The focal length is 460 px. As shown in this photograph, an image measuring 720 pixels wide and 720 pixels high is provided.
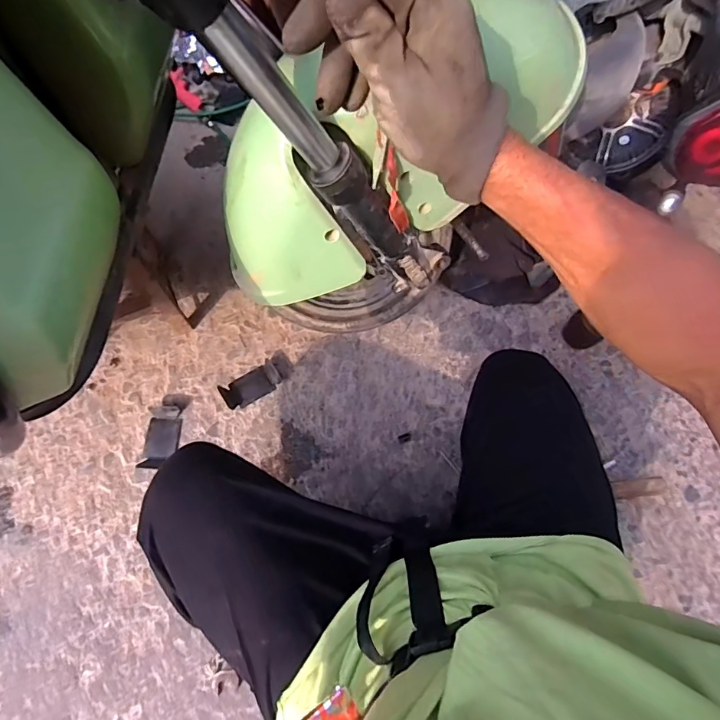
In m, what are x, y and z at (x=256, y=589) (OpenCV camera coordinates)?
(-0.113, 0.250, 0.506)

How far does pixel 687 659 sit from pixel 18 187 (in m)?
0.489

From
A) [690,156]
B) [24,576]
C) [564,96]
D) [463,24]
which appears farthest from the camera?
[24,576]

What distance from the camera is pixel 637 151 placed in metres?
0.991

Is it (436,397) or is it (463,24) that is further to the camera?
(436,397)

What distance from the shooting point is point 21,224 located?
31.9 cm

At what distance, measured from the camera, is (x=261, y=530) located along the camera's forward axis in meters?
0.535

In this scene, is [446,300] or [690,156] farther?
[446,300]

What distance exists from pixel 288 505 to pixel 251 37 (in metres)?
0.470

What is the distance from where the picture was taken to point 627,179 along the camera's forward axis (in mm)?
1037

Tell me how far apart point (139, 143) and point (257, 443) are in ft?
1.765

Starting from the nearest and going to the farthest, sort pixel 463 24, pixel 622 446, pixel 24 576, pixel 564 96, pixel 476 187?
pixel 463 24 < pixel 476 187 < pixel 564 96 < pixel 24 576 < pixel 622 446

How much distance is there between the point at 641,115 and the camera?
97.8 cm

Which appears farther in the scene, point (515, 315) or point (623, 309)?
point (515, 315)

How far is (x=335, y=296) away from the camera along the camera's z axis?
0.883 m

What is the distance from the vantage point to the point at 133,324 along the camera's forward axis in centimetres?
95.0

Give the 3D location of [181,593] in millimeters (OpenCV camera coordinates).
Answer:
(-211, 277, 551)

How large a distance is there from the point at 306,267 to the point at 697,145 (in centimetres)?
61.1

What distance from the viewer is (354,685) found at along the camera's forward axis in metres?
0.469

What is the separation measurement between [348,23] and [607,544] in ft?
1.848

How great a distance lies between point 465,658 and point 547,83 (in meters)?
0.479

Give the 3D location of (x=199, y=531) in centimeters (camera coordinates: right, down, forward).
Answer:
(-18.3, 19.7, 53.1)

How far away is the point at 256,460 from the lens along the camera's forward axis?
86.7 cm
